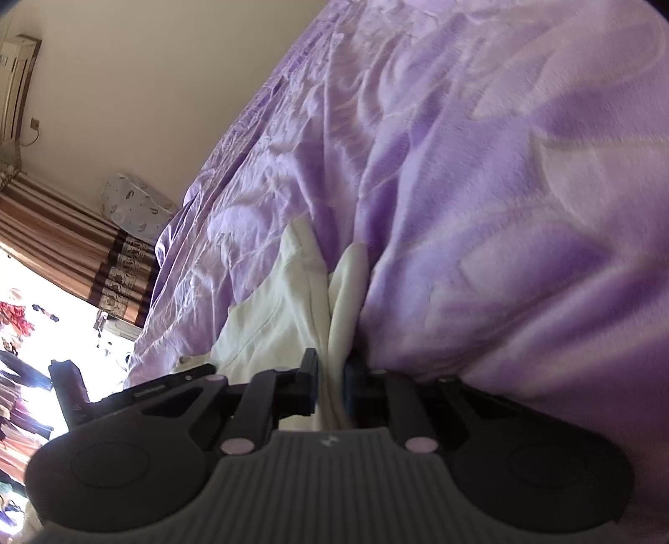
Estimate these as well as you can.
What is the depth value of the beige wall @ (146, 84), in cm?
128.6 centimetres

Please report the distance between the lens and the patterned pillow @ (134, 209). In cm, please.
169.3 centimetres

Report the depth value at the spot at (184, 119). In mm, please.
1503 millimetres

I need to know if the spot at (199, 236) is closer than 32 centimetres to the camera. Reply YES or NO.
NO

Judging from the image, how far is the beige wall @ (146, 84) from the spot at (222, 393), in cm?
195.0 centimetres

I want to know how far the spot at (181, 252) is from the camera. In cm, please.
61.0 centimetres

